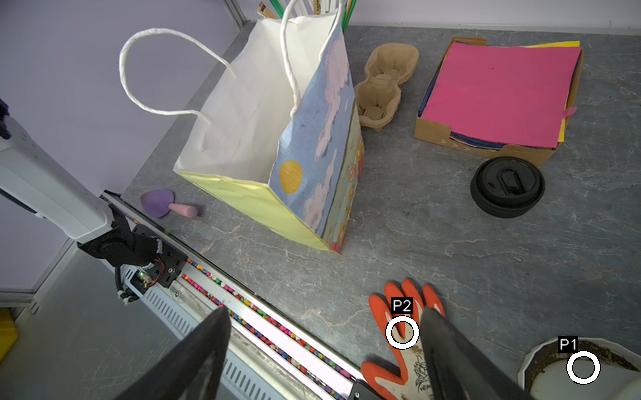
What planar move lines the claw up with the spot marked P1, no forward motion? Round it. right: 0.31 meters, then down: 0.20 meters
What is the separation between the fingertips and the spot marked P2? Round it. 0.30 meters
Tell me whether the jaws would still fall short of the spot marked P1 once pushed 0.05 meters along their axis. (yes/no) yes
